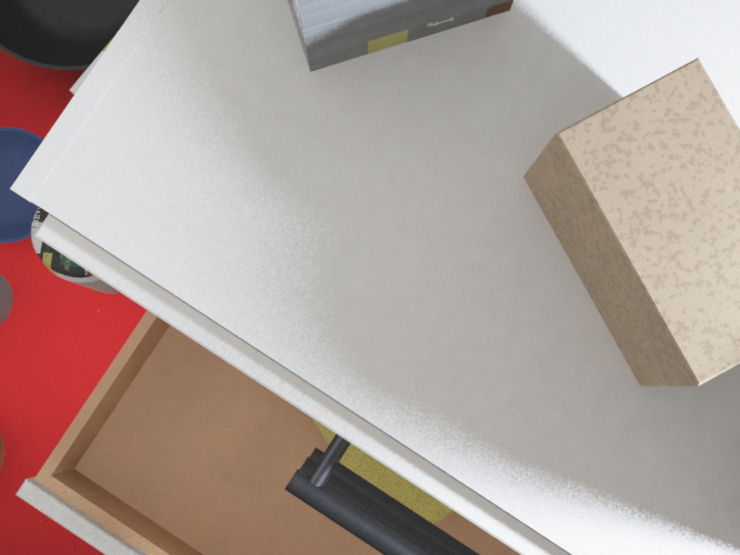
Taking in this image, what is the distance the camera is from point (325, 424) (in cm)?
46.7

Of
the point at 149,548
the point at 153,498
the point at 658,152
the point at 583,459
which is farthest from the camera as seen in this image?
the point at 153,498

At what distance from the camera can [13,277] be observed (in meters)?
0.915

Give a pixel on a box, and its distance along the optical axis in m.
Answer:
[654,223], 0.381 m

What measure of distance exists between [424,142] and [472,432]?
12.2 cm

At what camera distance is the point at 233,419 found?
0.803m

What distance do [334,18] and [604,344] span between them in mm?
172

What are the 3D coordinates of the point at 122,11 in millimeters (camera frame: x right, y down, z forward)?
(-208, -223, 933)

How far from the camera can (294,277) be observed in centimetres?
46.1

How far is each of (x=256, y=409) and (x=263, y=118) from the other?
376 millimetres

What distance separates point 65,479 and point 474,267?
0.412 m

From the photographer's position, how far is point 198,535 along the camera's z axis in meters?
0.795

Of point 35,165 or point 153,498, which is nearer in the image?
point 35,165

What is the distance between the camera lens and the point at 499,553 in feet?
2.607

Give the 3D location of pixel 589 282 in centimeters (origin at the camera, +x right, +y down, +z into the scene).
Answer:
(8.9, 0.2, 44.9)

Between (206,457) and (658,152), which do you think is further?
(206,457)

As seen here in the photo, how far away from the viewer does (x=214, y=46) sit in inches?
18.52

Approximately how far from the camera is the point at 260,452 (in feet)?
2.629
